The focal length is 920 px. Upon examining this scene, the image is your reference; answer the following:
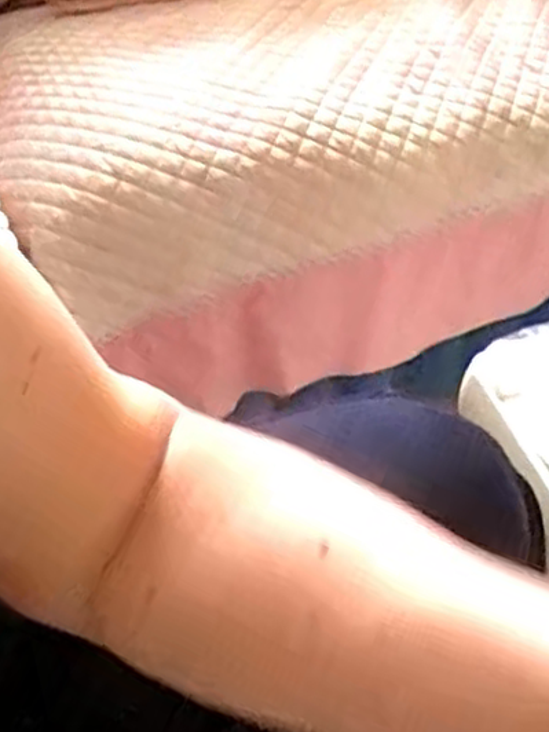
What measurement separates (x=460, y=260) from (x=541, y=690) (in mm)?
710

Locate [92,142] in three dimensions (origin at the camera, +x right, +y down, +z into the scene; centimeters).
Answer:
(-17.3, -21.3, 87.2)

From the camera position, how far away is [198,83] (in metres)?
0.952

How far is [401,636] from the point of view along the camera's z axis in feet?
0.912

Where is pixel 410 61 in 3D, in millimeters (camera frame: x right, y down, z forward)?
(150, -335, 982)

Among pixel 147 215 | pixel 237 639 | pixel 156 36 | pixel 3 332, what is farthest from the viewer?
pixel 156 36

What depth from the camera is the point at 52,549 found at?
30.9 centimetres

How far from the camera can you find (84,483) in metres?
0.296

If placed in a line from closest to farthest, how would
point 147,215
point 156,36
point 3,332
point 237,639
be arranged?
point 3,332 < point 237,639 < point 147,215 < point 156,36

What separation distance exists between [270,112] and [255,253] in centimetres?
14.3

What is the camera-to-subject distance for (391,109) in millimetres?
899

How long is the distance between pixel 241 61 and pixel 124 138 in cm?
20.7

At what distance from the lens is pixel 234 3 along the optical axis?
3.724ft

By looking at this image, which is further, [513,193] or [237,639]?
[513,193]

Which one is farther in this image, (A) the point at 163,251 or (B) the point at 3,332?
(A) the point at 163,251

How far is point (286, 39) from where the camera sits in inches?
40.76

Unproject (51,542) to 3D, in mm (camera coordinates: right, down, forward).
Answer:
(-71, 55, 306)

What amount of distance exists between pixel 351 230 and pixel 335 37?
0.286 meters

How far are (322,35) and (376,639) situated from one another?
886 mm

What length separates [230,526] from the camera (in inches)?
12.24

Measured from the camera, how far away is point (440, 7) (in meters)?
1.079

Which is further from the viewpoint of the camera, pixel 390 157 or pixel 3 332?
pixel 390 157

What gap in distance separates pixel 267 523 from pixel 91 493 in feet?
0.189
